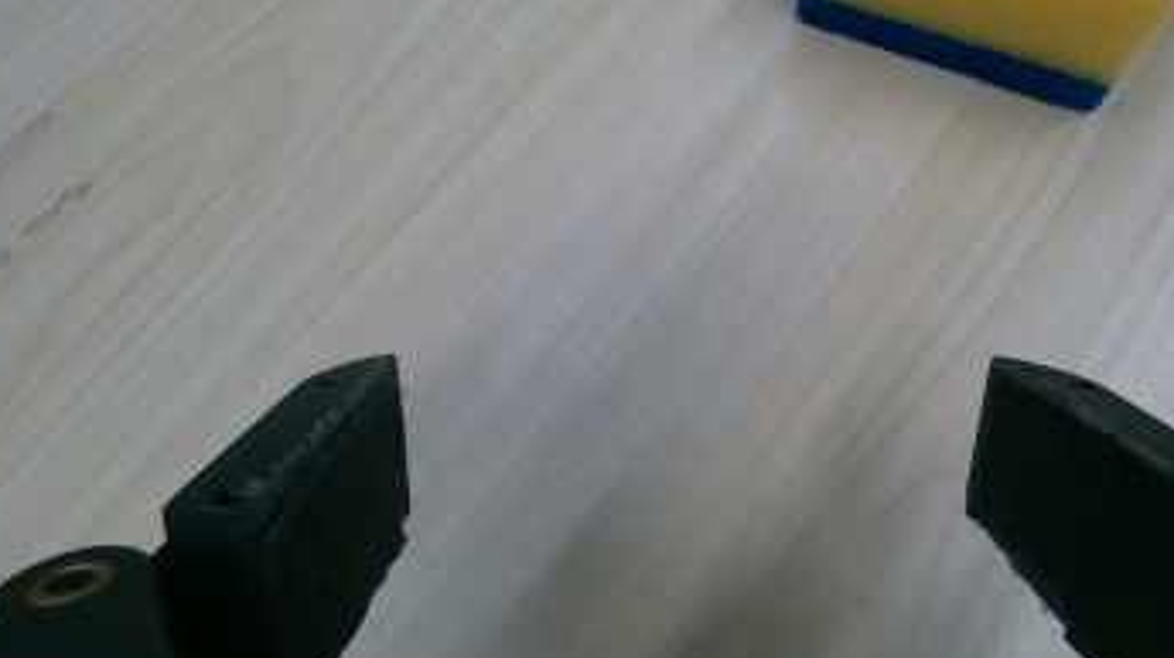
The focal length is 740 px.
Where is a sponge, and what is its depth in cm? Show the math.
Position in the image: (1028, 15)
Edge pixels: (813, 25), (1162, 25)
Size in the image = 1162 - 813 = 349 px
True size ~ 6.6 cm
Depth = focal length * true size / size in the image = 740 * 6.6 / 349 = 14.0 cm
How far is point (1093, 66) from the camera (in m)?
0.14
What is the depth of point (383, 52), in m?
0.18
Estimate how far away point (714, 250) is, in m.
0.15
